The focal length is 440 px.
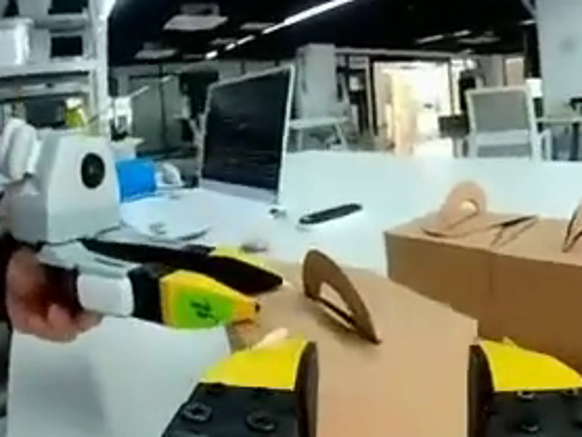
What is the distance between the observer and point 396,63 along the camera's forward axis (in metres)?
5.161

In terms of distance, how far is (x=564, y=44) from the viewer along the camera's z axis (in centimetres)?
414.0

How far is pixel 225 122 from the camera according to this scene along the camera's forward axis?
3.084 feet

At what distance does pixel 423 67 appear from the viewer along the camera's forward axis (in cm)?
508.0

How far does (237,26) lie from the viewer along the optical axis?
5.445 metres

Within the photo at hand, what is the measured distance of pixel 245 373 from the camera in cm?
9.9

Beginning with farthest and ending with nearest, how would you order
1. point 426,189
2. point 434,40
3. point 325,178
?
1. point 434,40
2. point 325,178
3. point 426,189

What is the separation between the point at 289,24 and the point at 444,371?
5.738m

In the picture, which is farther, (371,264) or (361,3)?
(361,3)

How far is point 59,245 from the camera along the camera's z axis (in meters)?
0.245

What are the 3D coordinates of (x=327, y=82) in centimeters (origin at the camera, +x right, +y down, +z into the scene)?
(43.9, -171.2, 538.8)

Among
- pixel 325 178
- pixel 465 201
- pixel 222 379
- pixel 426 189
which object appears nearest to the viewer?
pixel 222 379

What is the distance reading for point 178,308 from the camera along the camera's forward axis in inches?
8.58

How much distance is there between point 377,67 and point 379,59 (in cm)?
12.1

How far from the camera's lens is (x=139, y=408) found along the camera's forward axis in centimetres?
27.5

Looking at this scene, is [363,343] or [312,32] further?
[312,32]

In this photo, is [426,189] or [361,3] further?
[361,3]

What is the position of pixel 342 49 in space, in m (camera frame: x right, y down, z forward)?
(0.612, -2.149, 5.303)

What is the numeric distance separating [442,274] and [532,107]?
2.561 m

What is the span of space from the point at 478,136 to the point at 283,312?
9.019ft

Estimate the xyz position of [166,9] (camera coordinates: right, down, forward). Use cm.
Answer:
(-170.9, -254.6, 505.1)

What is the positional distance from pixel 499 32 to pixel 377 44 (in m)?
1.585

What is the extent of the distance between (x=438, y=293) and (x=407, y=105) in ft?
17.267
